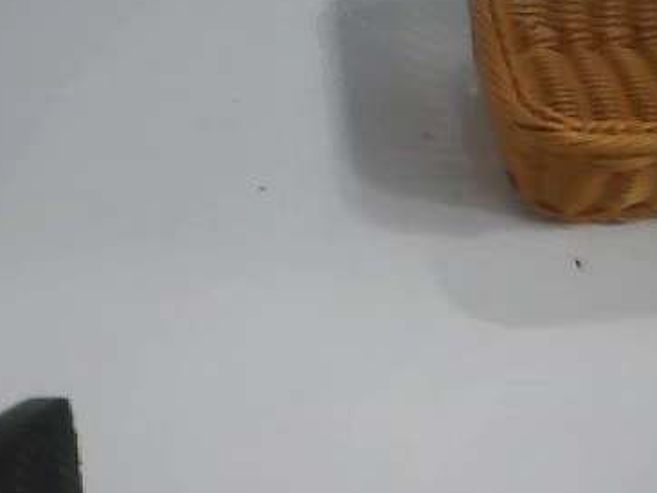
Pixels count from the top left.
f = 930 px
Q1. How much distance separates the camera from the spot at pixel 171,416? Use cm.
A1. It's 36.9 cm away.

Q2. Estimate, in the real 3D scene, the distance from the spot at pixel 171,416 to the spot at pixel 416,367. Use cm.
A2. It's about 10.0 cm.

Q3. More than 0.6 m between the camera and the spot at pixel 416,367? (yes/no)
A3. No

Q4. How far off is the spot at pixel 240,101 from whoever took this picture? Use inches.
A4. The depth is 19.1 in.

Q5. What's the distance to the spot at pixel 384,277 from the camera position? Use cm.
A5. I'd estimate 41.5 cm.

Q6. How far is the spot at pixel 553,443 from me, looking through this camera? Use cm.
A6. I'd estimate 36.5 cm.

